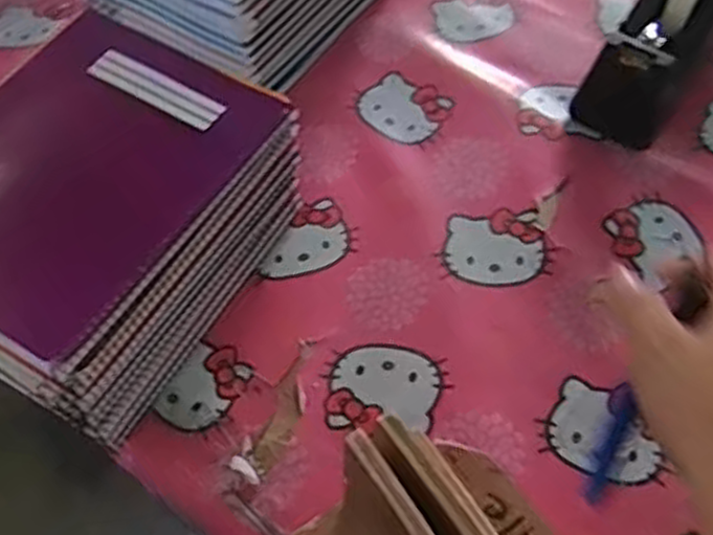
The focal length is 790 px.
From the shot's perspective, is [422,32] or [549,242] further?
[422,32]

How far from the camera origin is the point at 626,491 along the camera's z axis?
539 millimetres

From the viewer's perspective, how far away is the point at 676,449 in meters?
0.31

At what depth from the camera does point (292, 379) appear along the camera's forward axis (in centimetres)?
58.0

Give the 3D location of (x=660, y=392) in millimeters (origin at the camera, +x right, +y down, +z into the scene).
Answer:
(122, 50, 324)

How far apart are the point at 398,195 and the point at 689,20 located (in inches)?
10.86

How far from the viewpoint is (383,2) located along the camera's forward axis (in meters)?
0.80

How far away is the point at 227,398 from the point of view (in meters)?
0.57

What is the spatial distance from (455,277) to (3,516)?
100.5 cm

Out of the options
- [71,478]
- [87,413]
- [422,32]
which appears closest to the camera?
[87,413]

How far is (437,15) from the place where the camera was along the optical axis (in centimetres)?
78.8

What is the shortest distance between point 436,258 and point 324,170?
12.8 centimetres

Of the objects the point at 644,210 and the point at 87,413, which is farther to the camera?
the point at 644,210

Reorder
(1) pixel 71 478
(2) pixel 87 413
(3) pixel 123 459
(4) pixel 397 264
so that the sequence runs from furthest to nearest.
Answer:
(1) pixel 71 478 → (4) pixel 397 264 → (3) pixel 123 459 → (2) pixel 87 413

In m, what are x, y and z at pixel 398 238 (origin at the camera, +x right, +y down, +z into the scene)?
(0.034, -0.024, 0.653)

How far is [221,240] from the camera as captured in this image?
1.841ft

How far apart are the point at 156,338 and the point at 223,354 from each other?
0.217 ft

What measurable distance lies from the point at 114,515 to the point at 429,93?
0.92m

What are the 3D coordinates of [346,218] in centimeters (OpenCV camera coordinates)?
(-0.9, -4.1, 66.3)

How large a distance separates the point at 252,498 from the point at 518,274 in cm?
26.9

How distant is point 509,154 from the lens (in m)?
0.69

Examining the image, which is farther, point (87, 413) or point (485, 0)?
point (485, 0)

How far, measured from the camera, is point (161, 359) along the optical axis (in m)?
0.56
